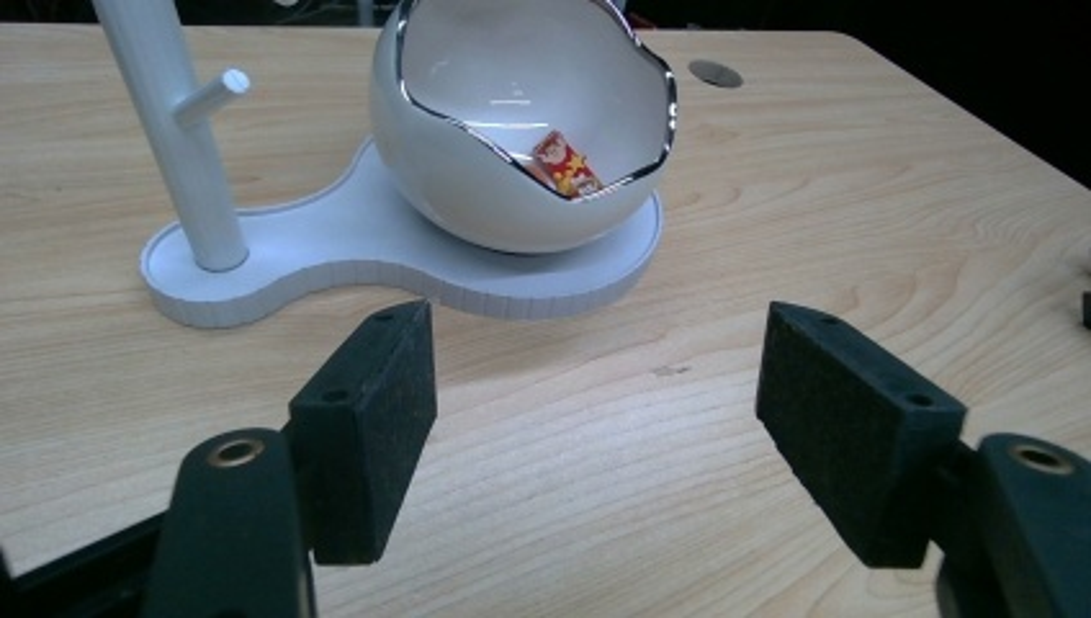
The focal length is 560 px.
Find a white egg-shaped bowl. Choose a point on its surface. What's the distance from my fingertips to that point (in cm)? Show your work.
Where the fingertips would meet: pixel (596, 341), depth ≈ 11.2 cm
White egg-shaped bowl: pixel (497, 70), depth ≈ 28.1 cm
Ahead = object depth - fingertip depth = 28.1 - 11.2 = 16.9 cm
Right of the fingertips ≈ -3.3 cm
Down from the fingertips ≈ -12.6 cm
Total distance = √(ahead² + right² + down²) = √(16.9² + (-3.3)² + (-12.6)²) = 21.3 cm
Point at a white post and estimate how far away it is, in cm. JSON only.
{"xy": [142, 27], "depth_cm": 16.0}
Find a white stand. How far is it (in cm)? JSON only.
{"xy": [232, 263], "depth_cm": 22.9}
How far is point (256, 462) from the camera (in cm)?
6.3
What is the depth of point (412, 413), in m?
0.088
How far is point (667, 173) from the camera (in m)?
0.365
